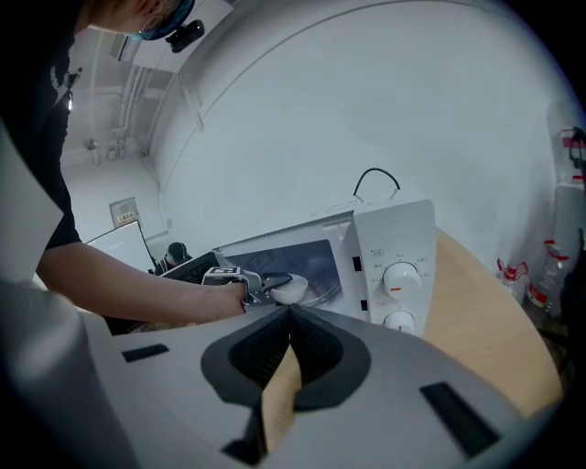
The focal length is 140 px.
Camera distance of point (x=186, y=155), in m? approx. 1.123 m
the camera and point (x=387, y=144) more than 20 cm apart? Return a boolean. true
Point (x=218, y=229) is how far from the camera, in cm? approx. 122.6 cm
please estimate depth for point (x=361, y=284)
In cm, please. approx. 17.5 cm
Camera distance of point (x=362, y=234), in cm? approx. 12.8 cm
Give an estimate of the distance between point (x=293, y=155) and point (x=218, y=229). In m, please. approx. 0.969 m
